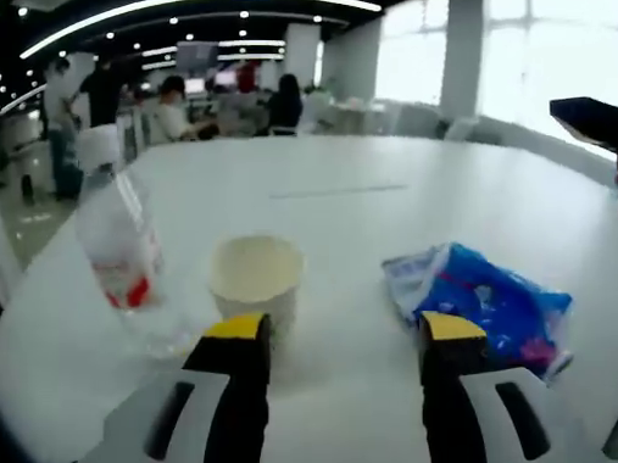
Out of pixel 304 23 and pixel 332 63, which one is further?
pixel 332 63

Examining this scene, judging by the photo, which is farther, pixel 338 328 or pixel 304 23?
pixel 304 23

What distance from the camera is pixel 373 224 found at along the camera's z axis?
1.270 feet

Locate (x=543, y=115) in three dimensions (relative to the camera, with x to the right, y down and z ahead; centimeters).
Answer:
(210.5, -102.1, 143.5)

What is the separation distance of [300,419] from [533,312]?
0.199m

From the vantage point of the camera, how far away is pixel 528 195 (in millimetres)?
529

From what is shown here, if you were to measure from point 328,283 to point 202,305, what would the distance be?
13.4 centimetres

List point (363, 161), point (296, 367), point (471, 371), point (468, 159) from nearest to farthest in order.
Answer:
point (471, 371)
point (296, 367)
point (363, 161)
point (468, 159)

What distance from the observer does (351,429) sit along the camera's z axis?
0.450 ft

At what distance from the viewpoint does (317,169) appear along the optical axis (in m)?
0.621

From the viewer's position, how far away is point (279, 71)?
5073 mm

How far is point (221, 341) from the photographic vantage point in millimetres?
90

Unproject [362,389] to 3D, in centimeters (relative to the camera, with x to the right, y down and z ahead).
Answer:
(3.6, 12.0, 16.6)

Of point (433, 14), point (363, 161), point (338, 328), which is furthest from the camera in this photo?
point (433, 14)

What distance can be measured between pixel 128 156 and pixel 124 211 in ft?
11.938

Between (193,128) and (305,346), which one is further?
(193,128)

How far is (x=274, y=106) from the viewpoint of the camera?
8.251ft

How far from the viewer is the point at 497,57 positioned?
5.515ft

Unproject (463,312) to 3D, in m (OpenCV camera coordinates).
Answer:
(0.116, 0.066, 0.166)

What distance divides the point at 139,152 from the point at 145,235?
3.696 meters

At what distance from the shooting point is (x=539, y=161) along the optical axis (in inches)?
41.71

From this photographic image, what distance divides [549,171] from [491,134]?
5.072 feet

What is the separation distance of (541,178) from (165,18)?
5.687 m
